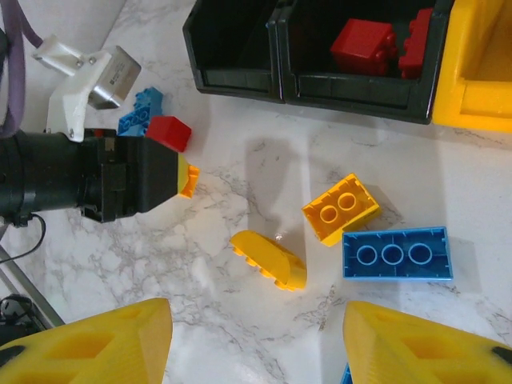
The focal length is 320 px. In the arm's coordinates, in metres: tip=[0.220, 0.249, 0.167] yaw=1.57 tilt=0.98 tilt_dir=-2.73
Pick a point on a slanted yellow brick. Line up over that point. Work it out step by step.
Slanted yellow brick: at (268, 258)
Going straight down, the gripper lands at: (374, 329)
Gap right in the picture ≈ -0.062 m
Gap up in the picture ≈ 0.050 m
Picture right, in the arm's axes = (cos(yaw), sin(yaw)) = (cos(1.57), sin(1.57)) = (0.001, 1.000)
Picture up, in the arm's axes = (-sin(yaw), cos(yaw)) = (-1.000, 0.001)
Move = gap right × picture right + gap up × picture up = -0.062 × (0.001, 1.000) + 0.050 × (-1.000, 0.001) = (-0.050, -0.062) m
Goal = tip + move = (0.220, 0.249) + (-0.050, -0.062) = (0.170, 0.187) m
Distance to move = √((-0.050)² + (-0.062)²) = 0.080 m
Lined up already (within 0.02 m)? 0.080 ≥ 0.02, so no
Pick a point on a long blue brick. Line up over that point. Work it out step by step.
Long blue brick: at (398, 254)
Going straight down, the gripper lands at: (374, 329)
Gap right in the picture ≈ 0.026 m
Gap up in the picture ≈ 0.044 m
Picture right, in the arm's axes = (cos(yaw), sin(yaw)) = (cos(1.57), sin(1.57)) = (0.001, 1.000)
Picture up, in the arm's axes = (-sin(yaw), cos(yaw)) = (-1.000, 0.001)
Move = gap right × picture right + gap up × picture up = 0.026 × (0.001, 1.000) + 0.044 × (-1.000, 0.001) = (-0.044, 0.026) m
Goal = tip + move = (0.220, 0.249) + (-0.044, 0.026) = (0.176, 0.275) m
Distance to move = √((-0.044)² + 0.026²) = 0.051 m
Lined up already (within 0.02 m)? 0.051 ≥ 0.02, so no
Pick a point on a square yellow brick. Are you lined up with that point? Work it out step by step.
Square yellow brick: at (346, 208)
Going straight down, the gripper lands at: (374, 329)
Gap right in the picture ≈ -0.003 m
Gap up in the picture ≈ 0.081 m
Picture right, in the arm's axes = (cos(yaw), sin(yaw)) = (cos(1.57), sin(1.57)) = (0.001, 1.000)
Picture up, in the arm's axes = (-sin(yaw), cos(yaw)) = (-1.000, 0.001)
Move = gap right × picture right + gap up × picture up = -0.003 × (0.001, 1.000) + 0.081 × (-1.000, 0.001) = (-0.081, -0.003) m
Goal = tip + move = (0.220, 0.249) + (-0.081, -0.003) = (0.139, 0.246) m
Distance to move = √((-0.081)² + (-0.003)²) = 0.081 m
Lined up (within 0.02 m)? 0.081 ≥ 0.02, so no
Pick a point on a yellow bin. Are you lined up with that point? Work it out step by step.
Yellow bin: at (472, 104)
Going straight down, the gripper lands at: (374, 329)
Gap right in the picture ≈ 0.085 m
Gap up in the picture ≈ 0.122 m
Picture right, in the arm's axes = (cos(yaw), sin(yaw)) = (cos(1.57), sin(1.57)) = (0.001, 1.000)
Picture up, in the arm's axes = (-sin(yaw), cos(yaw)) = (-1.000, 0.001)
Move = gap right × picture right + gap up × picture up = 0.085 × (0.001, 1.000) + 0.122 × (-1.000, 0.001) = (-0.122, 0.085) m
Goal = tip + move = (0.220, 0.249) + (-0.122, 0.085) = (0.098, 0.334) m
Distance to move = √((-0.122)² + 0.085²) = 0.149 m
Lined up (within 0.02 m)? 0.149 ≥ 0.02, so no
